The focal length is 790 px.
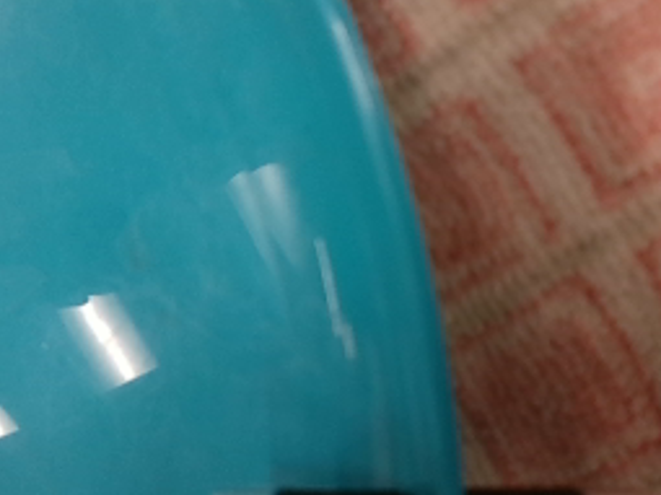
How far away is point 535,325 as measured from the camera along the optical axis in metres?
0.07

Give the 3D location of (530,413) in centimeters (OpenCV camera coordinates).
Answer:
(1.9, 1.6, 7.6)

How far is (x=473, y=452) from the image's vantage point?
0.08 meters

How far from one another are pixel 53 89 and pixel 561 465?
0.203 feet

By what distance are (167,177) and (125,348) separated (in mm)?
19

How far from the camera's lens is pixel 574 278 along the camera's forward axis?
0.237 ft

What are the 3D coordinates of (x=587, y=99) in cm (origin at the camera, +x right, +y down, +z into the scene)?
(2.3, -1.3, 6.9)

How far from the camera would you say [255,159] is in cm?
7.8

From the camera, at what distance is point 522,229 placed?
7.4cm

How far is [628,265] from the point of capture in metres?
0.07

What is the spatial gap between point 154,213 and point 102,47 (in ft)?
0.06

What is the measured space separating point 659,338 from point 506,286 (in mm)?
14

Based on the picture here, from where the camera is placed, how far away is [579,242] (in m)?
0.07

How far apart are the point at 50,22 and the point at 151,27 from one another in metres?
0.01

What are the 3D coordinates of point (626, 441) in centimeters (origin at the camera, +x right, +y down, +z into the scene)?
(2.7, 1.8, 7.2)

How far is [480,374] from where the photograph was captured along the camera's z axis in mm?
77

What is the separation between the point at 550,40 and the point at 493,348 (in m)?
0.03

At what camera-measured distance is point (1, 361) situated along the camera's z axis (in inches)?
3.50
